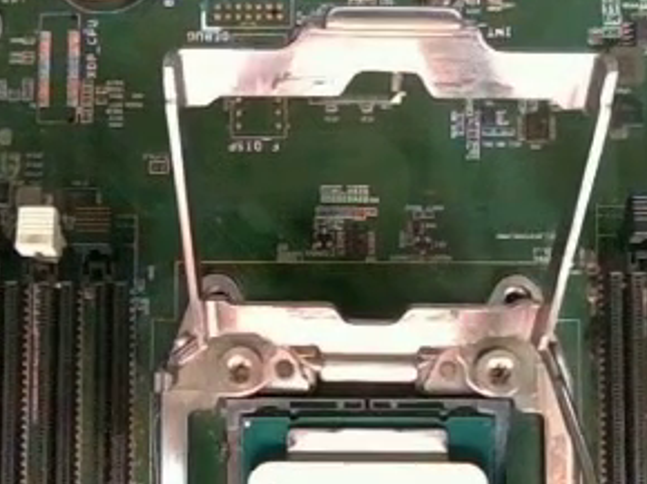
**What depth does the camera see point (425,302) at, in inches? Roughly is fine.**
7 inches

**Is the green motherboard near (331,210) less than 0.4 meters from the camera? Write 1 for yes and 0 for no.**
1

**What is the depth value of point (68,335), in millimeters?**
163 millimeters

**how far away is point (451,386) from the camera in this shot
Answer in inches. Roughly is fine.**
6 inches

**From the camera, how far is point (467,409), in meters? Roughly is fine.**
0.16 meters

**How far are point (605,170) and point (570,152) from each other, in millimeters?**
7 millimeters

